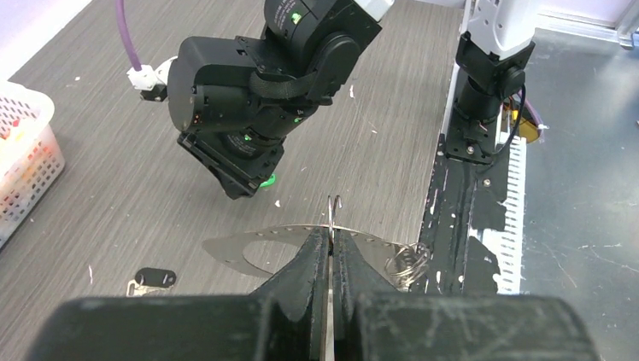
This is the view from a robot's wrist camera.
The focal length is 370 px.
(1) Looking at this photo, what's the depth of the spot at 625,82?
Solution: 24.0 inches
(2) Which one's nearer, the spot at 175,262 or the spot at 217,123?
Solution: The spot at 217,123
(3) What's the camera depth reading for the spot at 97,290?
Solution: 17.4 inches
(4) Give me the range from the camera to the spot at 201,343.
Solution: 1.3 inches
